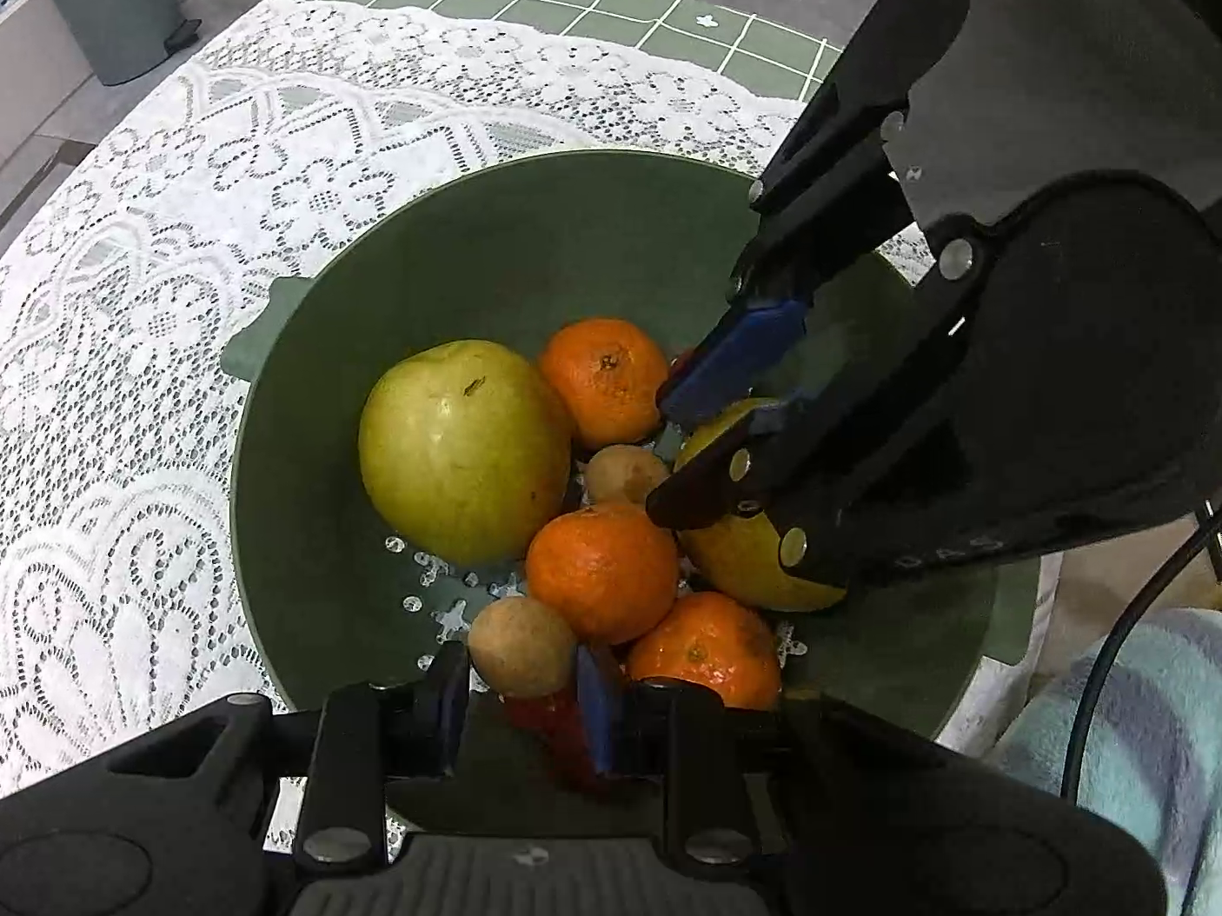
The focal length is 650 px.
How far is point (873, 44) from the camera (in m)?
0.10
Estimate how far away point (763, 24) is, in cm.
32.4
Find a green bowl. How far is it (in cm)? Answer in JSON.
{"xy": [519, 248], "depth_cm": 19.7}
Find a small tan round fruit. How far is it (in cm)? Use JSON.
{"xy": [519, 641], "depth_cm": 14.8}
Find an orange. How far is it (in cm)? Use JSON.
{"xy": [601, 563], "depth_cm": 17.0}
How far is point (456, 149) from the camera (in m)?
0.29
